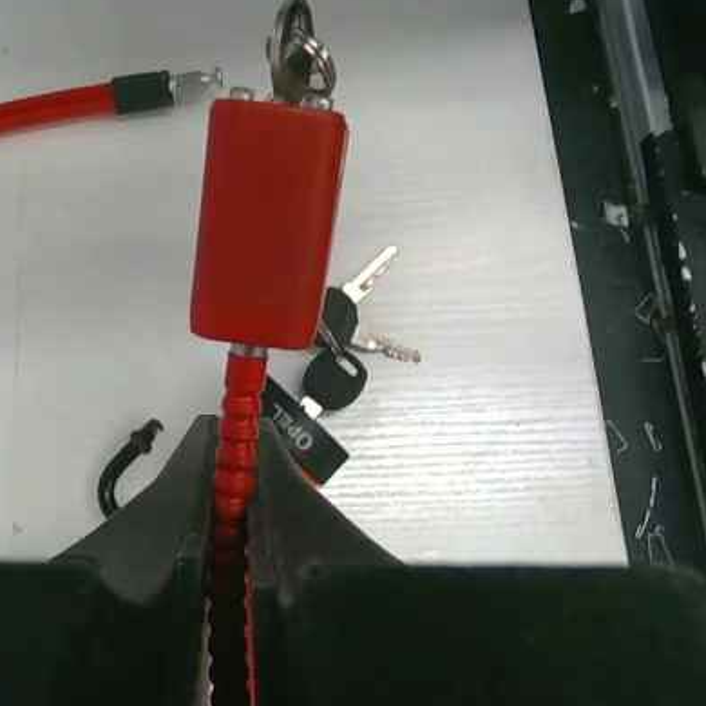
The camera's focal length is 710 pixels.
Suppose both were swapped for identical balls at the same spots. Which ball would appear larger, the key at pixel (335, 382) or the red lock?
the red lock

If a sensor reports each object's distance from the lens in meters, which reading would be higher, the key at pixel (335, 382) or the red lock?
the key

